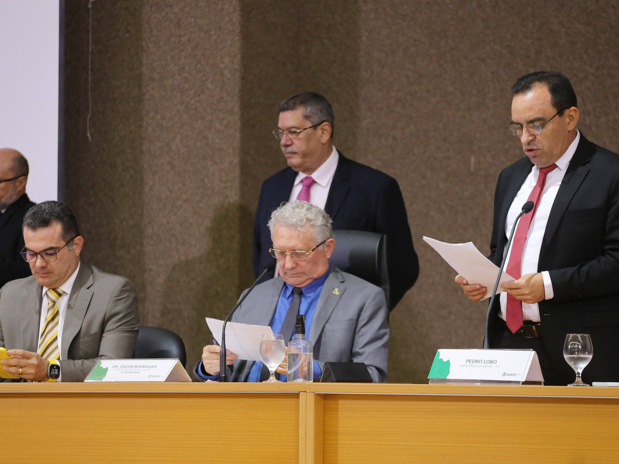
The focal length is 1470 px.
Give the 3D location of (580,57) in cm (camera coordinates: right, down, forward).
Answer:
(135, -87, 739)

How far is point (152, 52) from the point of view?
7913 millimetres

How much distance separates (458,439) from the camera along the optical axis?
9.88 ft

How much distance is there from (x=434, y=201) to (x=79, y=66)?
6.80 feet

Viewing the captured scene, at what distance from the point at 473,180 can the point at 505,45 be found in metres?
0.73

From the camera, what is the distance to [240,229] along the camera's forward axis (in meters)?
7.70

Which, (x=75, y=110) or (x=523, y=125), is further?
(x=75, y=110)

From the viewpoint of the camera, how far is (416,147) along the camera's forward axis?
26.2 ft

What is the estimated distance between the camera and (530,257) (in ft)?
14.5

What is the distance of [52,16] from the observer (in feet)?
24.4

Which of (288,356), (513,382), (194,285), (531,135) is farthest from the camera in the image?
(194,285)

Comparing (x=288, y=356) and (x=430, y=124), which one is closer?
(x=288, y=356)

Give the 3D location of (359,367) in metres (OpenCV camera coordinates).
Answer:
(0.12, 0.33, 3.58)

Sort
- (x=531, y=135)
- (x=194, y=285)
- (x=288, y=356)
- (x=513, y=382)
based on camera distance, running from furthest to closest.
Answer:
(x=194, y=285), (x=531, y=135), (x=288, y=356), (x=513, y=382)

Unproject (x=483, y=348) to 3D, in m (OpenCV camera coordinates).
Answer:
(0.40, 0.27, 3.38)

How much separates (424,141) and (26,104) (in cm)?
213

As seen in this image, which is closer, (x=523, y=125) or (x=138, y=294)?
(x=523, y=125)

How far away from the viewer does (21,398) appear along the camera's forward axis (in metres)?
3.52

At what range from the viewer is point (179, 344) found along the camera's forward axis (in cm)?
501

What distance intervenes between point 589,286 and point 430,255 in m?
3.80

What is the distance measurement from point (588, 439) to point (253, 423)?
2.51 feet

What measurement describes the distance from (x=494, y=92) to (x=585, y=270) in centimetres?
368

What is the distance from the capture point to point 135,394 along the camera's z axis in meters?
3.39
